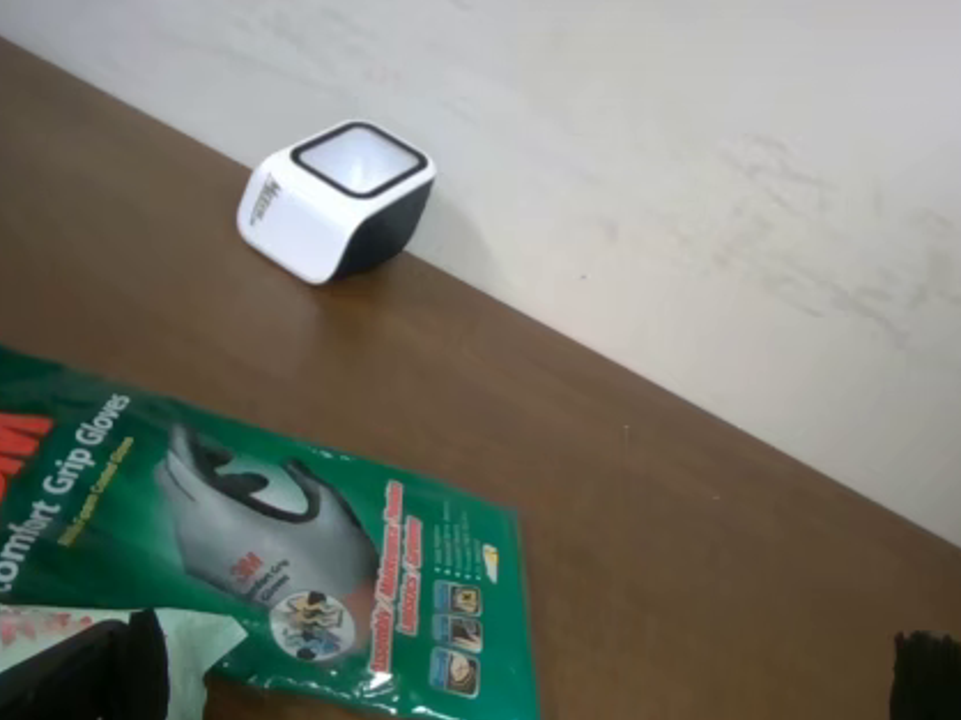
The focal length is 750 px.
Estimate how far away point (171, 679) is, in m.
0.220
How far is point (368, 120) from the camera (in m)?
0.579
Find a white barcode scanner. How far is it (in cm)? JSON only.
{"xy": [336, 194], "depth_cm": 50.8}
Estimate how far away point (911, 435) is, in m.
0.606
